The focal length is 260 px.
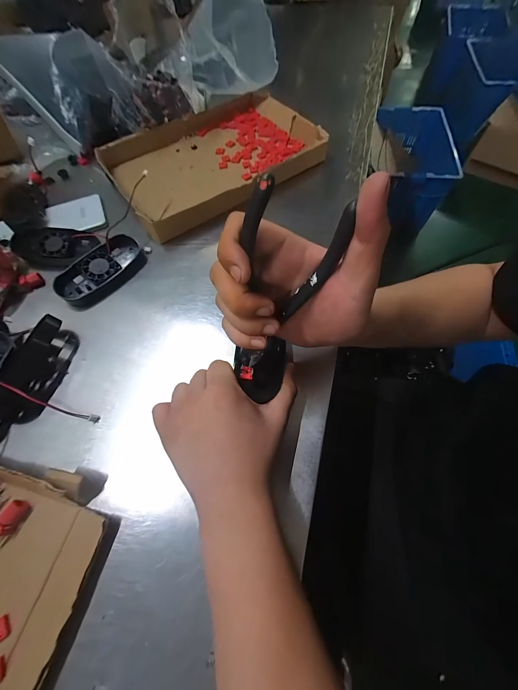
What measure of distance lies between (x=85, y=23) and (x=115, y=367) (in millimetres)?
860

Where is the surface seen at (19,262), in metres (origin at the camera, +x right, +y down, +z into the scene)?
(-0.337, -0.116, 0.365)

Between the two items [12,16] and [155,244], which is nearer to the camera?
[155,244]

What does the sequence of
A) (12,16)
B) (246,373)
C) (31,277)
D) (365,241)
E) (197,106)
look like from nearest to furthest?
(365,241) → (246,373) → (31,277) → (197,106) → (12,16)

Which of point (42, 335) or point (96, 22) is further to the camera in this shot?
point (96, 22)

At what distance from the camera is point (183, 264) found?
1.154 ft

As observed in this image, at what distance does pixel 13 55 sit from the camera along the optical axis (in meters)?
0.440

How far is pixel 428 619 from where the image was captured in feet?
1.102

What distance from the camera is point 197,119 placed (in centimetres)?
47.2

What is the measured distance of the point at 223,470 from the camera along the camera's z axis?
0.628 ft

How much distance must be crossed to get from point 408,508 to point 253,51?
3.047ft

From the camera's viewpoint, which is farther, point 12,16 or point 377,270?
point 12,16

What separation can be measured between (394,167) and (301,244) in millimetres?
1899

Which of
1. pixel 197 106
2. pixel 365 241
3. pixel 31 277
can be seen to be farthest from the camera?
pixel 197 106

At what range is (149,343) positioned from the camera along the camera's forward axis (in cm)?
29.9

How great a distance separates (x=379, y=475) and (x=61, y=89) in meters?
0.888

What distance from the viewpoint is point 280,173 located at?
392mm

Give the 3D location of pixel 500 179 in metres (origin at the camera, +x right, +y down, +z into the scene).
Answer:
(1.424, -0.975, 1.530)

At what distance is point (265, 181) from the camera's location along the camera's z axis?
0.429 ft

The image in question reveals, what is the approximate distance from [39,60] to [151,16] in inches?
16.23

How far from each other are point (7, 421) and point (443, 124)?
7.320 feet

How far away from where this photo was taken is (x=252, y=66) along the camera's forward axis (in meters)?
0.541

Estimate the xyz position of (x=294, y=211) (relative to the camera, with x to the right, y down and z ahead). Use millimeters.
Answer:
(55, -208, 406)
